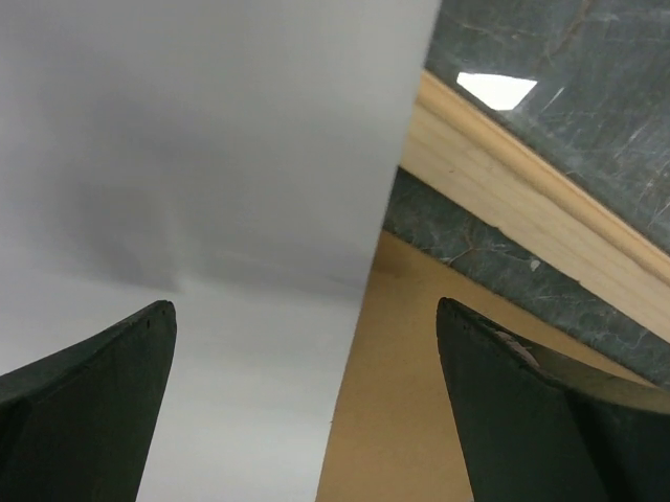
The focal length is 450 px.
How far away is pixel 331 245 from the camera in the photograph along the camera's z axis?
0.16m

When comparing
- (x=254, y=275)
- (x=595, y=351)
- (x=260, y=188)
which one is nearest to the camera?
(x=260, y=188)

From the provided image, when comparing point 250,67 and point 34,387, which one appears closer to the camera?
point 34,387

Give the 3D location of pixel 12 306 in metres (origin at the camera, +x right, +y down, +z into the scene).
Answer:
(-0.128, 0.022, 0.170)

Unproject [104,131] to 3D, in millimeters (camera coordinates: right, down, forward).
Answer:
(-68, -35, 129)

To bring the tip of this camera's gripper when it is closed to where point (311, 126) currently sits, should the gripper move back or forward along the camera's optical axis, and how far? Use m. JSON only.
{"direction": "back", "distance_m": 0.018}

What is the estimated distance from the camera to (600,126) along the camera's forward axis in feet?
0.44

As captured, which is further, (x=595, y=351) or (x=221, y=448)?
(x=221, y=448)

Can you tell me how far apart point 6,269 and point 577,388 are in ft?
0.60

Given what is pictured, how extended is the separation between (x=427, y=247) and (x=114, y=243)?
0.358 ft

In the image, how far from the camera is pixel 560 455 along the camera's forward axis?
0.08m

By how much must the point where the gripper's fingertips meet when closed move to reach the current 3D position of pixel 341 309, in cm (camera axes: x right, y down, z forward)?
(1.3, 0.3, 2.7)

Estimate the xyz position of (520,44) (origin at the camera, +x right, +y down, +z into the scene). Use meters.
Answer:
(0.048, -0.054, 0.119)

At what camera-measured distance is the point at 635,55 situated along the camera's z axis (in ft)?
0.40

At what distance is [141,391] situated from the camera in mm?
114

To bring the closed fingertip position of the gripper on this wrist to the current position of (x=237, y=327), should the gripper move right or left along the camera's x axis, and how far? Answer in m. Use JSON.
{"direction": "left", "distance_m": 0.029}

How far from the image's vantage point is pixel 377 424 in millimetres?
221

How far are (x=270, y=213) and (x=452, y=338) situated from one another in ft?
0.23

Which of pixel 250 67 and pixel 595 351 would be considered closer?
pixel 250 67

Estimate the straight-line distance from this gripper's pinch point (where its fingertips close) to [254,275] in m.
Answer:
0.03

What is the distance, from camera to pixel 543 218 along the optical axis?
151mm

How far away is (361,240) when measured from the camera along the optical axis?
156 millimetres

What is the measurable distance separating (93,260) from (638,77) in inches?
7.04

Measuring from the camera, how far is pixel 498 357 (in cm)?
10.0

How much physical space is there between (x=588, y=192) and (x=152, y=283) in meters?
0.15

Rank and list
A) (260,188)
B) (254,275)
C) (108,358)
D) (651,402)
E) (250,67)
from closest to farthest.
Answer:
(651,402) < (108,358) < (250,67) < (260,188) < (254,275)

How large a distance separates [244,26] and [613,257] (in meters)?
0.14
